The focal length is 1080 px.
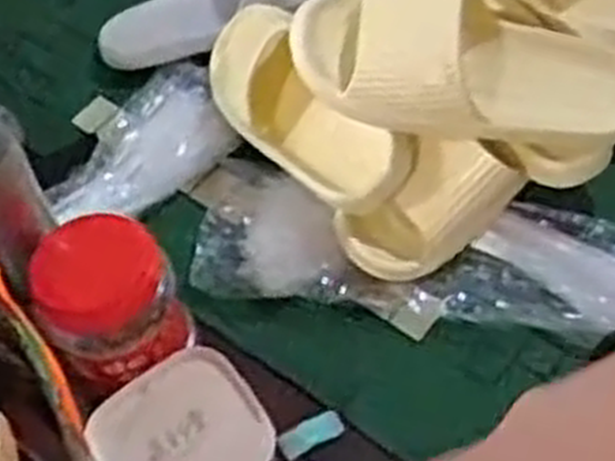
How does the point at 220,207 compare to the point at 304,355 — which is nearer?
the point at 304,355

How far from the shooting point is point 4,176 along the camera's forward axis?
0.729 metres

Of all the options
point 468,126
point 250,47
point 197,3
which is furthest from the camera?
point 197,3

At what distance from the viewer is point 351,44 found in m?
0.802

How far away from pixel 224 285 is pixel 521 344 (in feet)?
0.770

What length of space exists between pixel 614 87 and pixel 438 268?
7.93 inches

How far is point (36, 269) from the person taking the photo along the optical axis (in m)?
0.724

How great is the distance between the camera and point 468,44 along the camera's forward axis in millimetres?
800

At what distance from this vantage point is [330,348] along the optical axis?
0.813 meters

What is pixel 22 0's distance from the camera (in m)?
1.129

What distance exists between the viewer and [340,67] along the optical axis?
0.793 metres

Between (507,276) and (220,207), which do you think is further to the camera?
(220,207)

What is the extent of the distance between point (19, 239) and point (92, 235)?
0.047m

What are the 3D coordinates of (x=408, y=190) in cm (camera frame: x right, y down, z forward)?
(7.9, -3.1, 83.5)

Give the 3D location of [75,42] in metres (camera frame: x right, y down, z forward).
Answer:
(-0.240, -0.194, 1.118)

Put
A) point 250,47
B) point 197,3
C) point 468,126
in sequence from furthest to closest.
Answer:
point 197,3 → point 250,47 → point 468,126

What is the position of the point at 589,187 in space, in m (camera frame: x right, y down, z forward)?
(0.228, -0.035, 0.861)

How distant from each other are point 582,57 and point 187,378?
1.286ft

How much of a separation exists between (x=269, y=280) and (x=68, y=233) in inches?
6.75

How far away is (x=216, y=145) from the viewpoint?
914mm

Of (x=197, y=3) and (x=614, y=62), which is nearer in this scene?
(x=614, y=62)

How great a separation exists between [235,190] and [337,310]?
0.514ft

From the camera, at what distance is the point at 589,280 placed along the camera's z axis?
803mm
